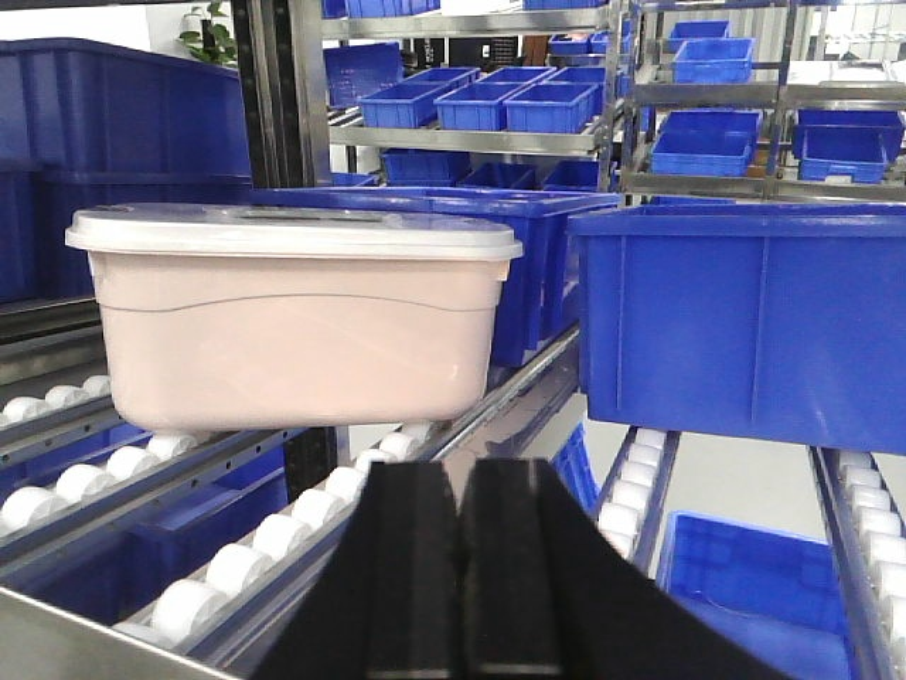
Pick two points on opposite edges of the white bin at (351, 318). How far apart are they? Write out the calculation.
Real size ≈ 27.2 cm
Opposite edges: (101, 318), (493, 318)
Size in pixels = 493 − 101 = 392 px
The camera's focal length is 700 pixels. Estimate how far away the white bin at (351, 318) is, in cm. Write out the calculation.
Distance = focal length × real size ÷ size in pixels = 700 × 27.2 ÷ 392 = 48.6 cm
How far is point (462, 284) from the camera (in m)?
0.51
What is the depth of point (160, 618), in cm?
31.7
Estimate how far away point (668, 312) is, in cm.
53.2
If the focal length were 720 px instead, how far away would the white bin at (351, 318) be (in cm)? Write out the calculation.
Distance = focal length × real size ÷ size in pixels = 720 × 27.2 ÷ 392 = 50.0 cm
